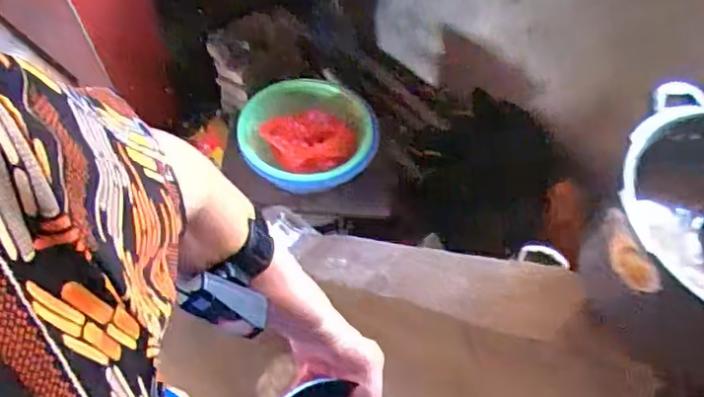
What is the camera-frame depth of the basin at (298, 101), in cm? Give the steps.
Opposite edges: (235, 133), (379, 133)
Real size across the line of sight ≈ 31.4 cm
Apparent size = 379 - 235 = 144 px
Focal length ≈ 610 px
Distance from the camera = focal length · real size / apparent size = 610 · 31.4 / 144 = 133.0 cm
